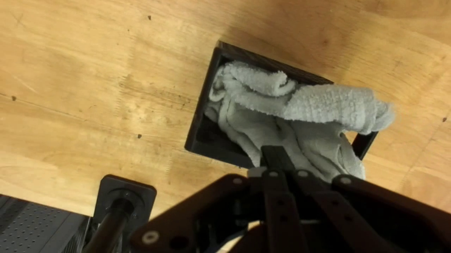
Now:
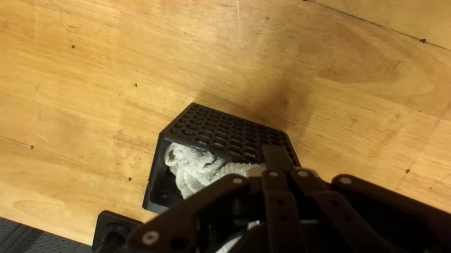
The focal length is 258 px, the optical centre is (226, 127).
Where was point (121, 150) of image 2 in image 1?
[129, 101]
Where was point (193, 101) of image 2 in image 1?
[219, 39]
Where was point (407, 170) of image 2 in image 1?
[444, 119]
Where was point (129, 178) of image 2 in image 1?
[139, 135]
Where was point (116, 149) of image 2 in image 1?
[123, 100]
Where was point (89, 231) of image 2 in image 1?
[89, 200]
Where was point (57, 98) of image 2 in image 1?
[47, 34]
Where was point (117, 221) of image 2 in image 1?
[124, 186]
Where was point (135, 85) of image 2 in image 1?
[148, 17]
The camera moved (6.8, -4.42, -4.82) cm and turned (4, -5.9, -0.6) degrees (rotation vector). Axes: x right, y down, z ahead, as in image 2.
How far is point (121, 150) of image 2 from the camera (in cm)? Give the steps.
In image 1: (129, 101)
Lens distortion: small
Without the rotation = (129, 101) rotated by (-4, 5.9, 0.6) degrees = (159, 119)
Disparity in x = 159 - 121 = 38 px
Pixels from centre = 159 - 226 = -67 px
Depth = (focal length * move right - pixels from centre * move ahead) / disparity = (258 * 6.8 - (-67) * (-4.82)) / 38 = (1754.4 - 322.94) / 38 = 1431.46 / 38 = 37.7 cm
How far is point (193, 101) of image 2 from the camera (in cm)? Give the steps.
In image 1: (219, 39)
Lens distortion: small
Without the rotation = (219, 39) rotated by (-4, 5.9, 0.6) degrees = (246, 59)
Disparity in x = 246 - 193 = 53 px
Pixels from centre = 246 - 226 = 20 px
Depth = (focal length * move right - pixels from centre * move ahead) / disparity = (258 * 6.8 - 20 * (-4.82)) / 53 = (1754.4 - (-96.4)) / 53 = 1850.8 / 53 = 34.9 cm
